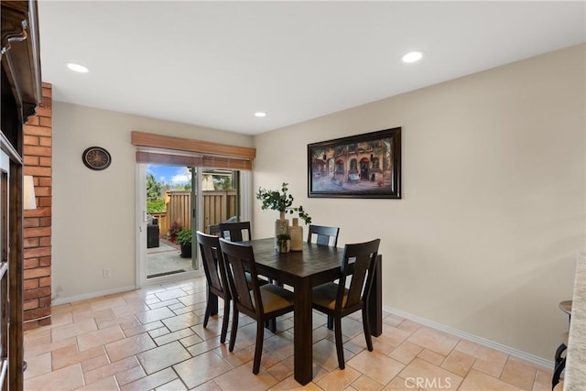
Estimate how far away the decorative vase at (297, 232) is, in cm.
277.9
